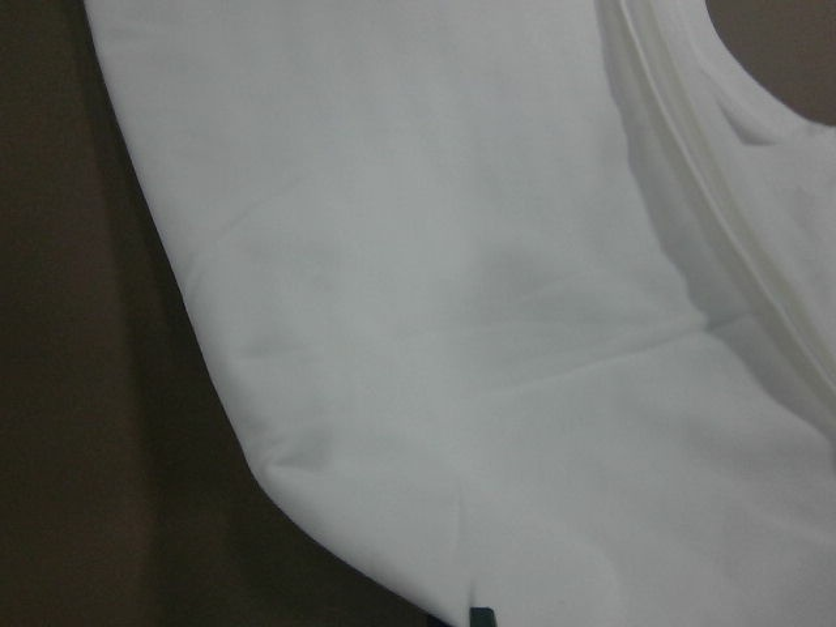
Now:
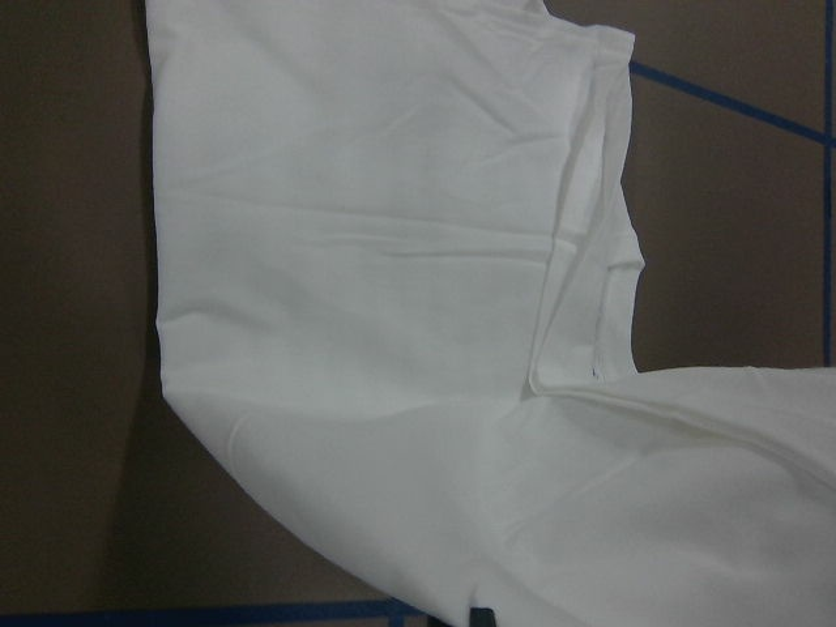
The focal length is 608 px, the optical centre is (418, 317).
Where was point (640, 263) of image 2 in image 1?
out of view
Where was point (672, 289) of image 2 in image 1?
out of view
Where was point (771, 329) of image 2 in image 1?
out of view
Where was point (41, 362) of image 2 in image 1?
out of view
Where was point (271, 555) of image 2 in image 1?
out of view
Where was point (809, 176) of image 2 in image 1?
out of view
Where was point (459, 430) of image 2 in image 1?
out of view
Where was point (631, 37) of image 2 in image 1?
out of view
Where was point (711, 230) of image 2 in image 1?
out of view
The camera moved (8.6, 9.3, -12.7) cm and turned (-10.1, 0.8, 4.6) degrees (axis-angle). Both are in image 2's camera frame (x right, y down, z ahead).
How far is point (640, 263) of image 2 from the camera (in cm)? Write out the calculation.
Match in image 1: out of view, so can't triangulate
Depth ≈ 46.2 cm
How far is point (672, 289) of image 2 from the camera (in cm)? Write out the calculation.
Match in image 1: out of view, so can't triangulate
Depth ≈ 47.5 cm
